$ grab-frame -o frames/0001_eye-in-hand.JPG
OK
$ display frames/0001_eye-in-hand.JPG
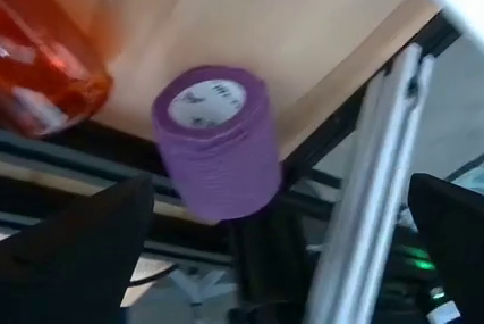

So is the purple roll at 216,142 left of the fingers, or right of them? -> left
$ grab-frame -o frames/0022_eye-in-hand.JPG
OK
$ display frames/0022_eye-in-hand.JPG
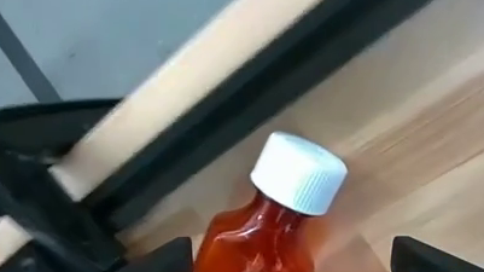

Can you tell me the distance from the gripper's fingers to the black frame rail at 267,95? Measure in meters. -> around 0.055 m
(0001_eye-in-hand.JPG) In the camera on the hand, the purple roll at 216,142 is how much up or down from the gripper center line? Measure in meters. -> up: 0.006 m
